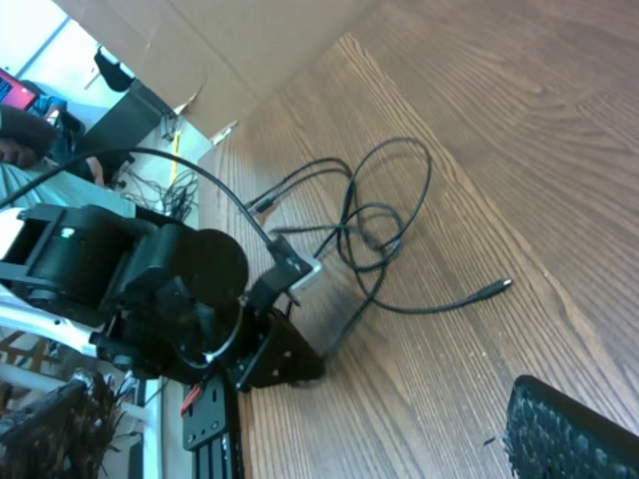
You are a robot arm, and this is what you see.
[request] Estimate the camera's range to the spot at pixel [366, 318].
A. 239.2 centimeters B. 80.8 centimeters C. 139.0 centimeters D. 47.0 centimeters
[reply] D.
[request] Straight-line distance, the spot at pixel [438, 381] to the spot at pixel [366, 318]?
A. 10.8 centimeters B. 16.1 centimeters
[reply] A.
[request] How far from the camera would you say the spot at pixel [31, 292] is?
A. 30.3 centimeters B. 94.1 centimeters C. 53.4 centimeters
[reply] A.
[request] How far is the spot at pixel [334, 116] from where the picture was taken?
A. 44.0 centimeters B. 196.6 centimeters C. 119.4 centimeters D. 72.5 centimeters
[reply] D.
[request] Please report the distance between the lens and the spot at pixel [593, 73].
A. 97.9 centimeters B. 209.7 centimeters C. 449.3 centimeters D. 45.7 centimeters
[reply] D.
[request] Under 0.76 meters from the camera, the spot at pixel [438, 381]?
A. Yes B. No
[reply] A.
